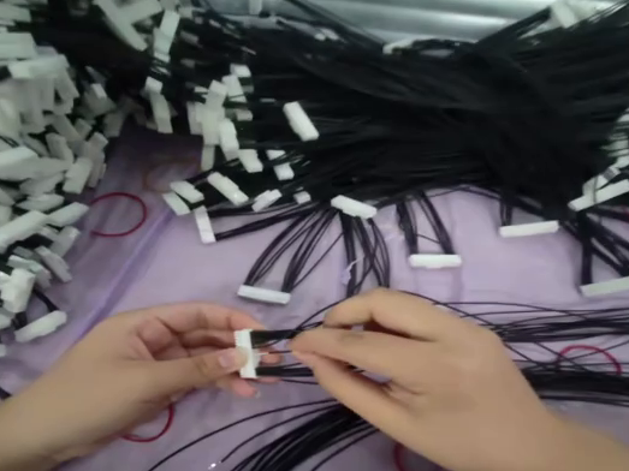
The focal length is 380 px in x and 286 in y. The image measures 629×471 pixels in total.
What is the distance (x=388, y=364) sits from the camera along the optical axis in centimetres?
13.6

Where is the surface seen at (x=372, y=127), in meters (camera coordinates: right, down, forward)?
(0.037, -0.091, 0.293)

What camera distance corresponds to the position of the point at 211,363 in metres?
0.16

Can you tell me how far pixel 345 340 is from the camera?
5.90 inches

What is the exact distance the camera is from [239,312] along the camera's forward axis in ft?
0.60

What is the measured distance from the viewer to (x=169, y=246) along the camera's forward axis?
0.827 feet

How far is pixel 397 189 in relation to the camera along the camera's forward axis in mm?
288

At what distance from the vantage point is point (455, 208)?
0.968 ft

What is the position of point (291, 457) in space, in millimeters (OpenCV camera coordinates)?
(-11, 153, 168)

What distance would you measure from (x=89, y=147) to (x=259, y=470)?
0.28 meters

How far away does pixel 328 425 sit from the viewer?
0.18 metres

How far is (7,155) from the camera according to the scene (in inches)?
6.89

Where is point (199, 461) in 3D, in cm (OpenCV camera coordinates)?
(-5.9, 15.4, 16.0)

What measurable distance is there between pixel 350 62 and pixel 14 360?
13.64 inches

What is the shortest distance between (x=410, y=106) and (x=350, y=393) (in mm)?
253
